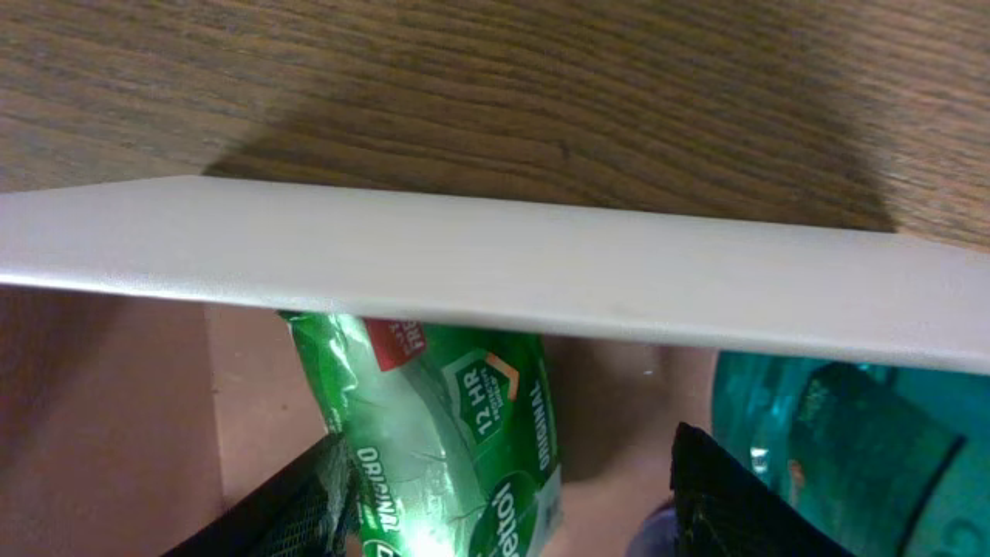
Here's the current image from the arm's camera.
gripper has to go right for the green soap packet near x=430, y=392?
nope

Looking at this wrist-camera photo, should the end effector go up or down to be pointed right at the green soap packet near x=430, y=392?
up

